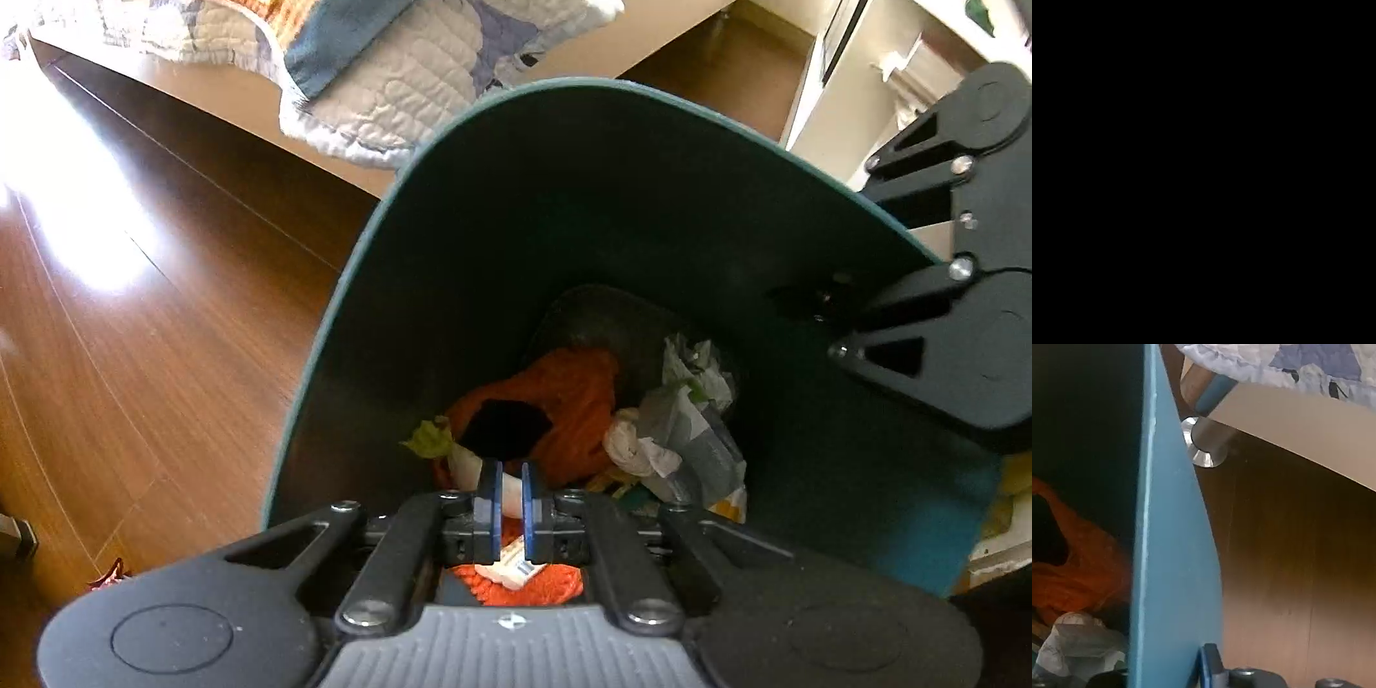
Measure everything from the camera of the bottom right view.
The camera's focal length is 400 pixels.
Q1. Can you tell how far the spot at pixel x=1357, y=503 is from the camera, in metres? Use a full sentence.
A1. Measured from the camera, the spot at pixel x=1357, y=503 is 0.662 m away.

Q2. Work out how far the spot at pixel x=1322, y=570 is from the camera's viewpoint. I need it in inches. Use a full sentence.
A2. The spot at pixel x=1322, y=570 has a depth from the camera of 22.9 in.

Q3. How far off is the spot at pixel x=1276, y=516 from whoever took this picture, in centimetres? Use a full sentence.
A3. From the lens, the spot at pixel x=1276, y=516 is about 57.4 cm away.

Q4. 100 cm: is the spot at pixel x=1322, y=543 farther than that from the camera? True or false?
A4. False.

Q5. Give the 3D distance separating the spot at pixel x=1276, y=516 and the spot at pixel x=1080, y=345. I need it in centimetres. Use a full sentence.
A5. As the crow flies, the spot at pixel x=1276, y=516 to the spot at pixel x=1080, y=345 is 45.9 cm.

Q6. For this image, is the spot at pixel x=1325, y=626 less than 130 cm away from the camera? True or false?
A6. True.

